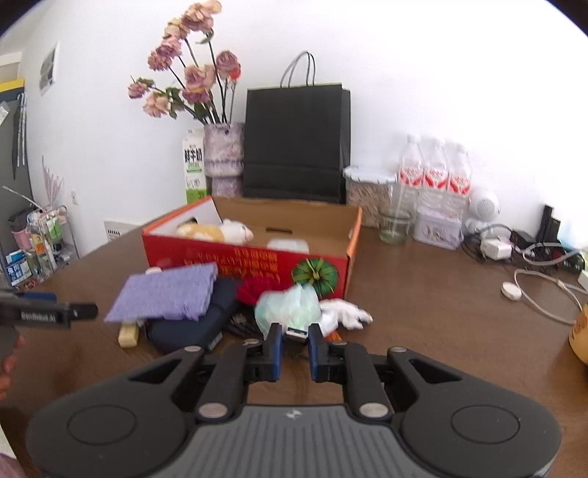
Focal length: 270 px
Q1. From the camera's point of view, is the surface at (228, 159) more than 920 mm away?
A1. no

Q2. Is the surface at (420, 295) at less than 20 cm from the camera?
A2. no

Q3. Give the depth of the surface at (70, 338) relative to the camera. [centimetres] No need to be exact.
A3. That's 26 cm.

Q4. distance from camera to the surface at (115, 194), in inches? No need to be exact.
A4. Estimated at 42 in.

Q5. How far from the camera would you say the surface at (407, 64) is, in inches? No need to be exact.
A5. Around 19 in.

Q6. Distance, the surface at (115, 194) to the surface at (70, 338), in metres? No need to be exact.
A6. I'd say 1.08 m.

